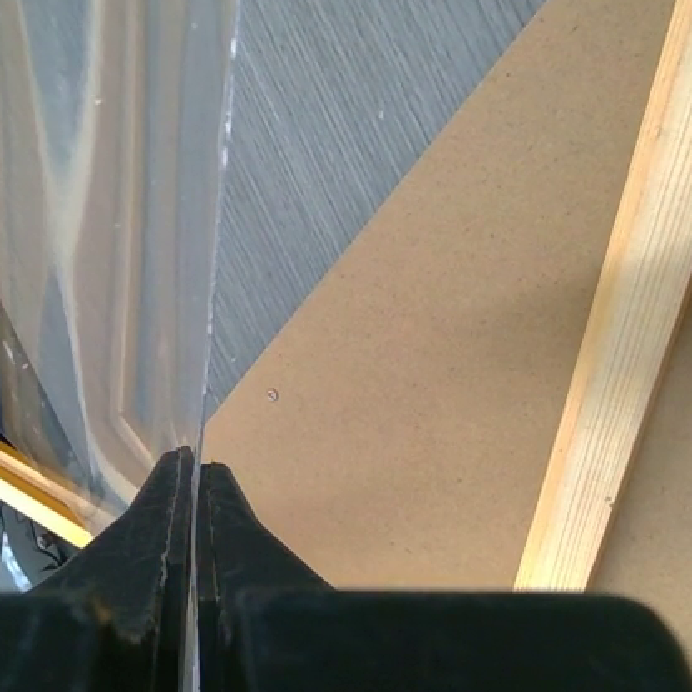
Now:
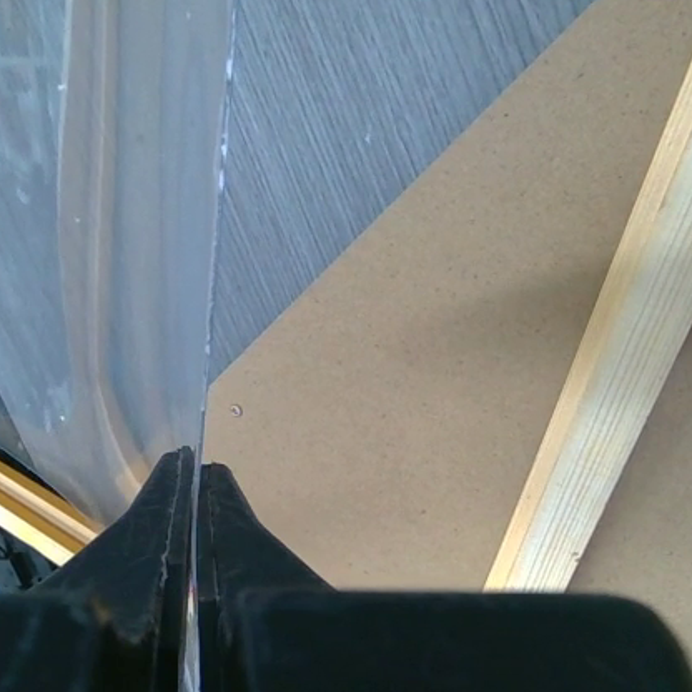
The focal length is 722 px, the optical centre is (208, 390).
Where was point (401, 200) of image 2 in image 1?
[416, 169]
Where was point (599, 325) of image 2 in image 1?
[615, 268]
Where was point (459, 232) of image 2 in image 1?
[473, 193]
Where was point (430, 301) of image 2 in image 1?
[450, 266]
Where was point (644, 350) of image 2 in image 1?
[659, 284]
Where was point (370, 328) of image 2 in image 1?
[394, 298]
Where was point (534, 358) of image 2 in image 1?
[556, 311]
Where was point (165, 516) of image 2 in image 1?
on the gripper
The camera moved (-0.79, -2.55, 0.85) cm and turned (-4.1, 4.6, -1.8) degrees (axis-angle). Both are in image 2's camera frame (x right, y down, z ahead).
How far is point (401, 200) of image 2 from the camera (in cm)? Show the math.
In image 1: (416, 169)
Lens distortion: small
Without the rotation = (416, 169) rotated by (4.1, -4.6, 1.8) degrees = (366, 122)
Disparity in y = 122 − 200 = -78 px
Pixels from centre = 122 − 390 = -268 px
Depth = (focal length × move down − pixels from centre × move ahead) / disparity = (722 × (-2.55) − (-268) × 0.85) / (-78) = (-1841.1 − (-227.8)) / (-78) = -1613.3 / (-78) = 20.7 cm
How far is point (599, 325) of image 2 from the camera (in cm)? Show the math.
In image 1: (615, 268)
Lens distortion: small
Without the rotation = (615, 268) rotated by (4.1, -4.6, 1.8) degrees = (551, 232)
Disparity in y = 232 − 325 = -93 px
Pixels from centre = 232 − 390 = -158 px
Depth = (focal length × move down − pixels from centre × move ahead) / disparity = (722 × (-2.55) − (-158) × 0.85) / (-93) = (-1841.1 − (-134.3)) / (-93) = -1706.8 / (-93) = 18.4 cm
